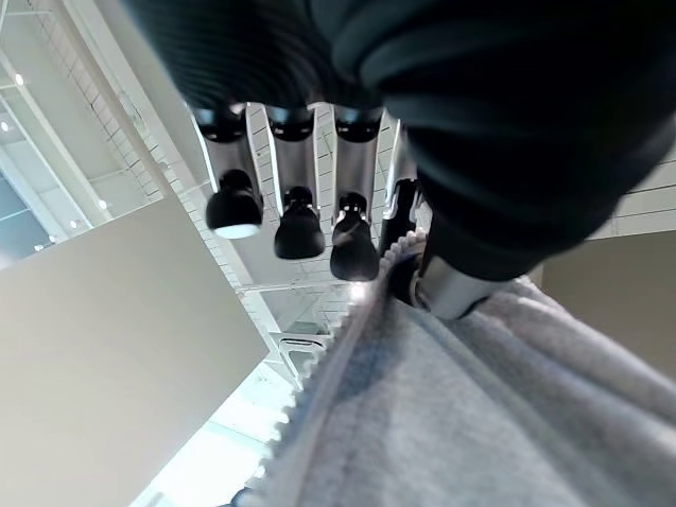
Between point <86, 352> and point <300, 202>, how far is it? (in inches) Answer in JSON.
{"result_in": 71.9}
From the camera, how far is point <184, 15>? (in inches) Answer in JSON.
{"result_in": 2.6}
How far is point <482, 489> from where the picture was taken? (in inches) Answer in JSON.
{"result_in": 3.2}
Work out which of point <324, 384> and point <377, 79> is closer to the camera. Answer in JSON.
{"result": "point <377, 79>"}
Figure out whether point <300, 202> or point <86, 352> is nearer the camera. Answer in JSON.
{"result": "point <300, 202>"}
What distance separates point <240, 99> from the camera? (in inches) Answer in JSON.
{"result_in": 3.5}
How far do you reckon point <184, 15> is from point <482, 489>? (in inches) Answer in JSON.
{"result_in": 4.9}
